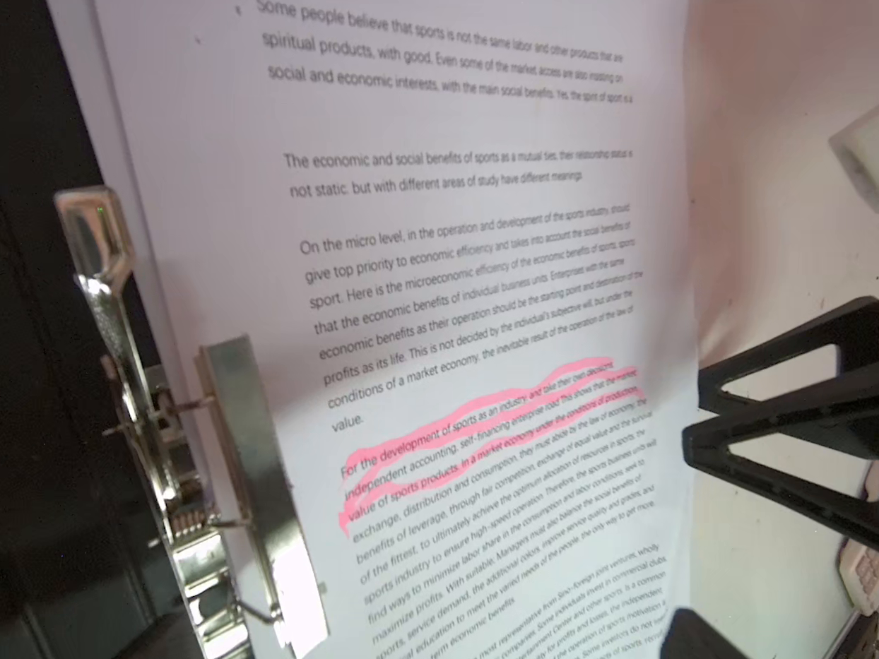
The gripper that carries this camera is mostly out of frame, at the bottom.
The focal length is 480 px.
**need to line up on the metal spine clip at 192,527, how much each way**
Left by 2.1 in and up by 0.3 in

**Suppose you drive the end effector forward by 2 in. Would you still come up short of the metal spine clip at 192,527? Write 1 for yes and 0 for no.**
0

